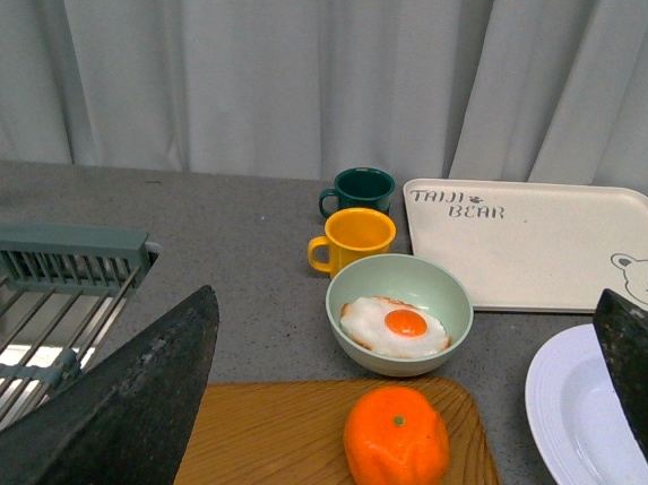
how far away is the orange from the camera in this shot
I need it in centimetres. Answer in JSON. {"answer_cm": 29.3}
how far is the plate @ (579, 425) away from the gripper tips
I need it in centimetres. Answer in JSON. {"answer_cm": 34.6}
